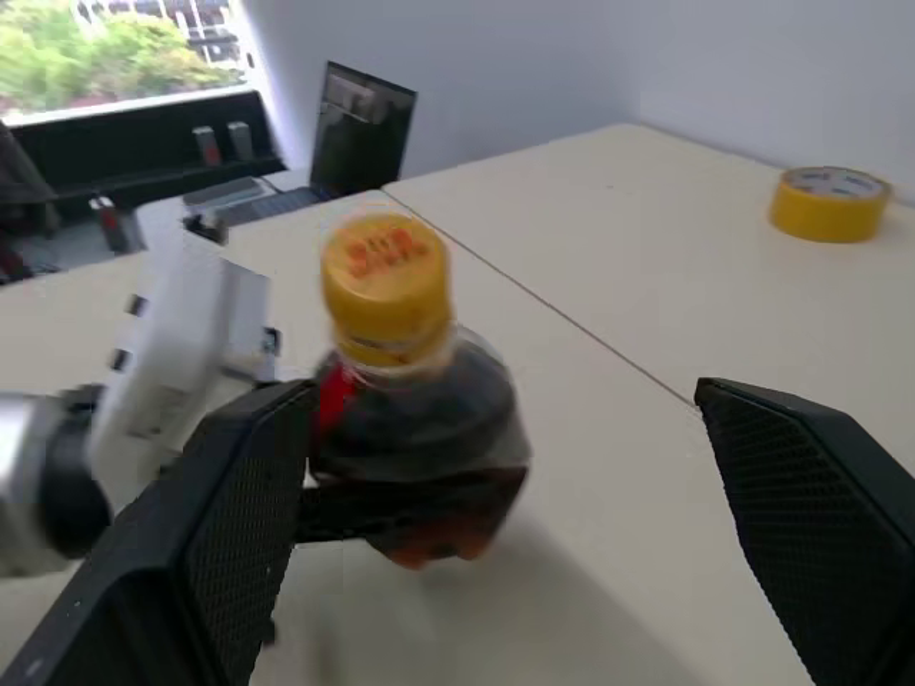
Q1. What's the grasp width for the cap?
A1. 2.7 centimeters

